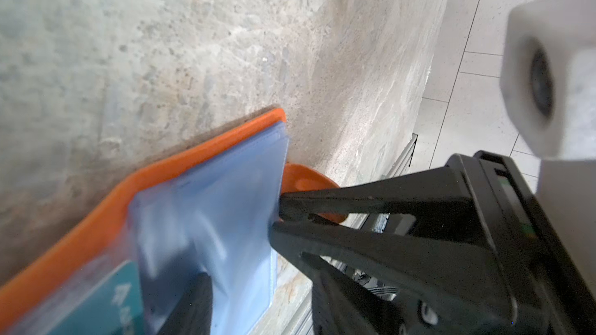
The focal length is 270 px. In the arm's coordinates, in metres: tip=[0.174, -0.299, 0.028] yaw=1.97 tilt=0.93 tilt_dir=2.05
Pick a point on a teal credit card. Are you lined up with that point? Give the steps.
Teal credit card: at (100, 330)
Going straight down, the gripper lands at: (218, 259)
Gap right in the picture ≈ -0.041 m
Gap up in the picture ≈ 0.017 m (measured parallel to the ground, though from here the point appears below the landing spot)
Picture right, in the arm's axes = (cos(yaw), sin(yaw)) = (cos(1.97), sin(1.97)) = (-0.389, 0.921)
Picture up, in the arm's axes = (-sin(yaw), cos(yaw)) = (-0.921, -0.389)
Move = gap right × picture right + gap up × picture up = -0.041 × (-0.389, 0.921) + 0.017 × (-0.921, -0.389) = (0.000, -0.044) m
New position = tip + move = (0.174, -0.299) + (0.000, -0.044) = (0.174, -0.343) m
Length of the move = √(0.000² + (-0.044)²) = 0.044 m
Lined up (within 0.02 m)? 0.044 ≥ 0.02, so no
